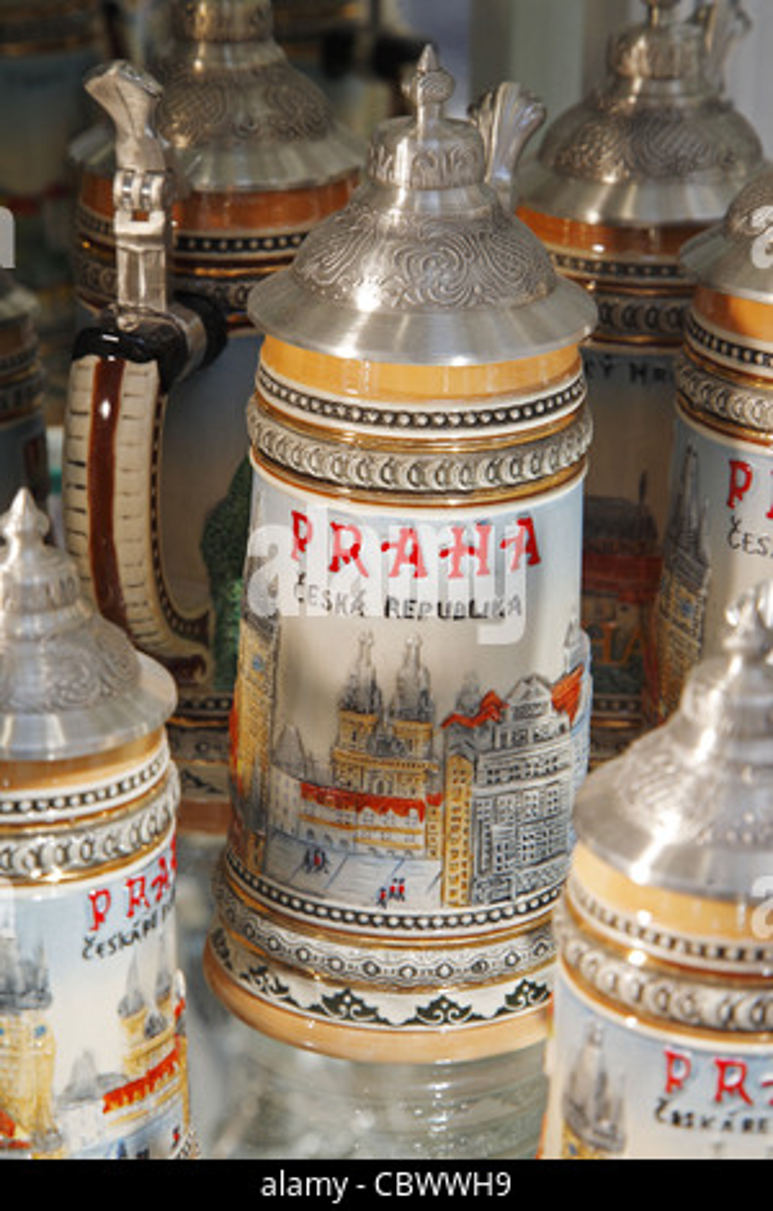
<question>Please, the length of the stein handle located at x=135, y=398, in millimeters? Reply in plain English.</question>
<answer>Measured along its longest side, the stein handle located at x=135, y=398 is about 158 mm.</answer>
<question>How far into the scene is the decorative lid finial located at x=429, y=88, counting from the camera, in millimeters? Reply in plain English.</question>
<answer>The distance between the lens and the decorative lid finial located at x=429, y=88 is 890 mm.</answer>
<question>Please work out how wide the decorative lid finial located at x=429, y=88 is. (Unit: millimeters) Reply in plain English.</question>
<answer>Width-wise, the decorative lid finial located at x=429, y=88 comes in at 13 mm.</answer>
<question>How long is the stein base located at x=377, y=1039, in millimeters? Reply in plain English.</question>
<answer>The estimated length of the stein base located at x=377, y=1039 is 90 mm.</answer>
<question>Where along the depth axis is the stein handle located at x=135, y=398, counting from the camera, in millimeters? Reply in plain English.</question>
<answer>The distance between the lens and the stein handle located at x=135, y=398 is 967 mm.</answer>
